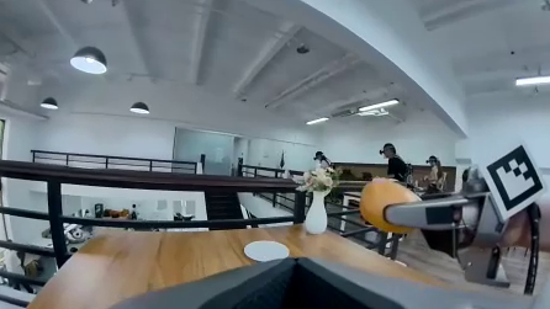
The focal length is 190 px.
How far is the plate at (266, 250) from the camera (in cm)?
67.6
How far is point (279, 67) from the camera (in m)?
4.407
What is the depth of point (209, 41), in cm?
360.2
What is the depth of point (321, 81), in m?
4.636
